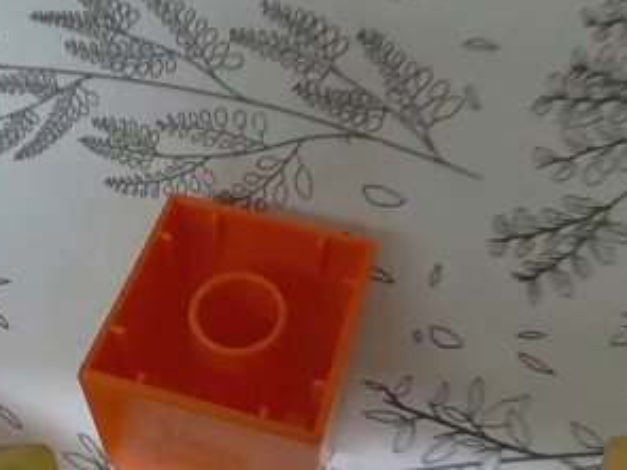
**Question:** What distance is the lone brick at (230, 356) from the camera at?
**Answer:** Roughly 11.1 cm.

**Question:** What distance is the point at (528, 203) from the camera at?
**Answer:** Roughly 12.5 cm.

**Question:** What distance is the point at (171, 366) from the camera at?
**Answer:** Roughly 11.9 cm.

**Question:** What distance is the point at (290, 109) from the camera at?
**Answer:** Roughly 12.9 cm.

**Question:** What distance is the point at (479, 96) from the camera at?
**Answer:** Roughly 12.4 cm.

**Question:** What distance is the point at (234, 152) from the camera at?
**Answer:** Roughly 13.1 cm.

